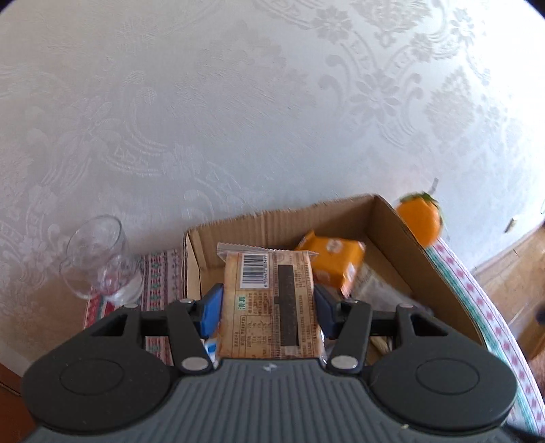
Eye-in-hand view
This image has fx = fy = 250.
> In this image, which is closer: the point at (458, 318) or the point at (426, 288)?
point at (458, 318)
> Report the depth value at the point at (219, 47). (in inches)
7.9
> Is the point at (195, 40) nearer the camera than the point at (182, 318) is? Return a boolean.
false
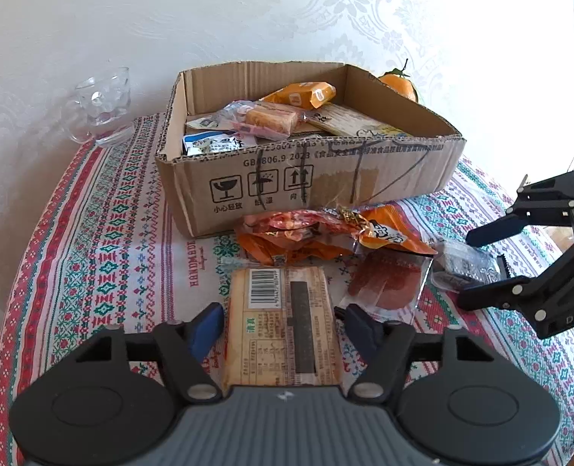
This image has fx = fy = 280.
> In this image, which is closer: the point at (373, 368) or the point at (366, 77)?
point at (373, 368)
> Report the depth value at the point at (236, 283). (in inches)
6.0
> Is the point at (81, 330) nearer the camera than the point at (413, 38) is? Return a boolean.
true
